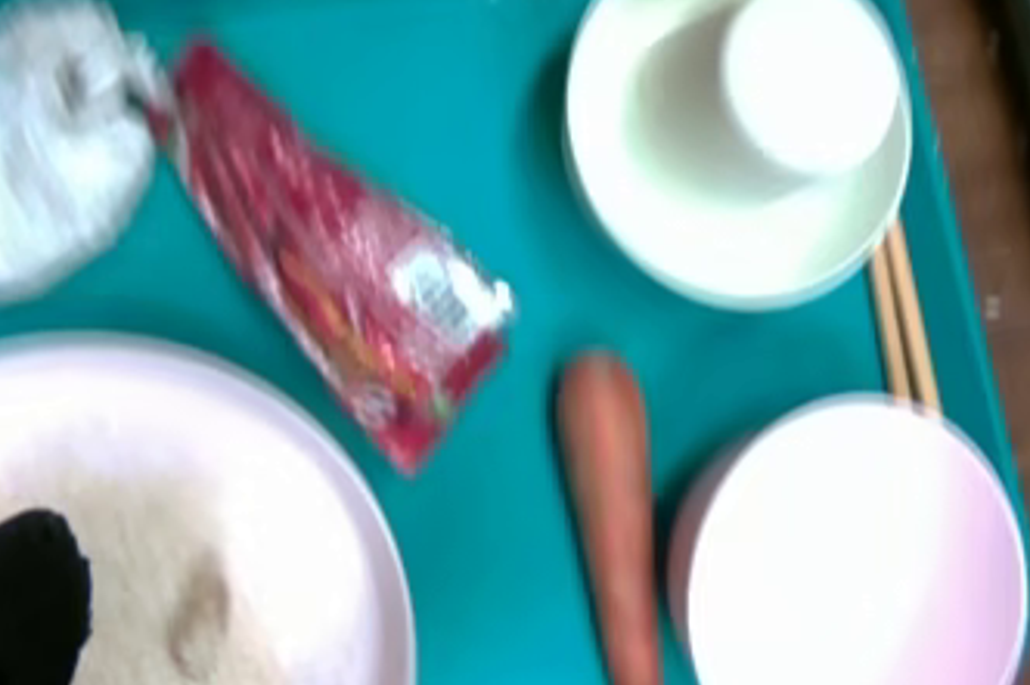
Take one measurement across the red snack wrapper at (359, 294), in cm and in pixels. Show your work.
Real span ~ 12.0 cm
Edges: (175, 128), (468, 392)
Span in the image = sqrt((468 - 175)**2 + (392 - 128)**2) = 394 px
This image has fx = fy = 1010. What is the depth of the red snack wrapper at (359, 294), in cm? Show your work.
Depth = focal length * real span / span in the image = 1010 * 12.0 / 394 = 30.8 cm
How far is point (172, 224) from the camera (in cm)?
31.2
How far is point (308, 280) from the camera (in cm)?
30.2
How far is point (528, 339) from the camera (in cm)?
33.8
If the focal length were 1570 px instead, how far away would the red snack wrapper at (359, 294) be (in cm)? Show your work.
Depth = focal length * real span / span in the image = 1570 * 12.0 / 394 = 47.8 cm
